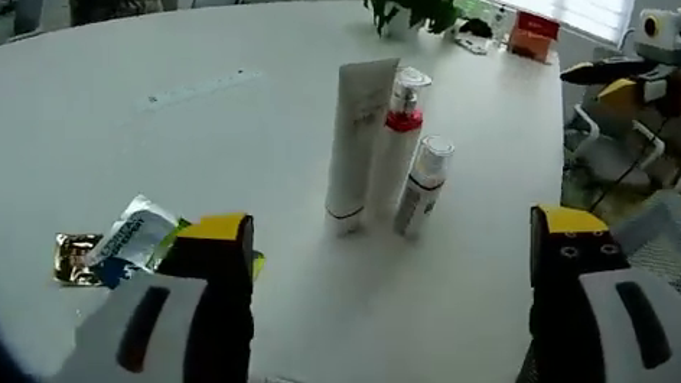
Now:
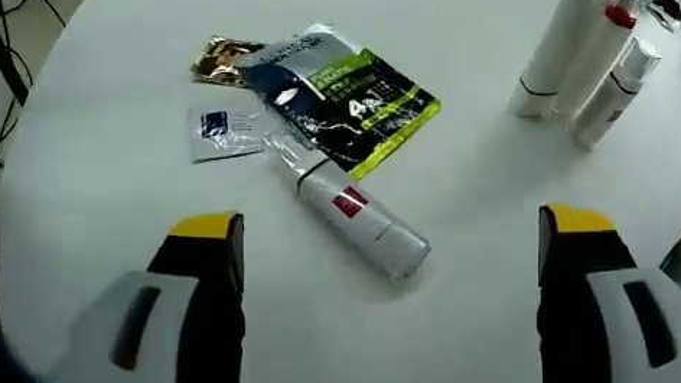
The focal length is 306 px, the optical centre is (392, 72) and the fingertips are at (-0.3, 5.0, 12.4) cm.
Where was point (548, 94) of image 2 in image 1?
[355, 212]
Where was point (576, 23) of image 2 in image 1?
[356, 151]
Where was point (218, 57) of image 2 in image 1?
[69, 257]
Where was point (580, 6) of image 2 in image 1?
[354, 139]
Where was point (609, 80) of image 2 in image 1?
[410, 182]
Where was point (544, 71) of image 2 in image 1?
[344, 194]
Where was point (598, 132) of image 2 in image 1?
[418, 224]
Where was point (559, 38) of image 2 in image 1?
[345, 165]
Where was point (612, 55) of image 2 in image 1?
[407, 157]
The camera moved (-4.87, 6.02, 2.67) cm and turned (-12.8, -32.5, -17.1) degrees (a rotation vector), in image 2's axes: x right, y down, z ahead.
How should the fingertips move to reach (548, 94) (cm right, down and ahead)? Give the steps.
In image 1: (355, 212)
Lens distortion: too large to triangulate
Depth ≈ 25.9 cm
Right of the camera ≈ 14.7 cm
Down from the camera ≈ 2.1 cm
Offset = (right, down, depth) − fingertips = (14.7, 2.1, 25.9) − (-0.3, 5.0, 12.4) = (15.0, -2.9, 13.5) cm
Would the fingertips close on that exact spot? no
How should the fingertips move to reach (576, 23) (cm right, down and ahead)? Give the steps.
In image 1: (356, 151)
Lens distortion: too large to triangulate
Depth ≈ 21.0 cm
Right of the camera ≈ 14.7 cm
Down from the camera ≈ -3.9 cm
Offset = (right, down, depth) − fingertips = (14.7, -3.9, 21.0) − (-0.3, 5.0, 12.4) = (15.0, -8.9, 8.6) cm
Would the fingertips close on that exact spot? no
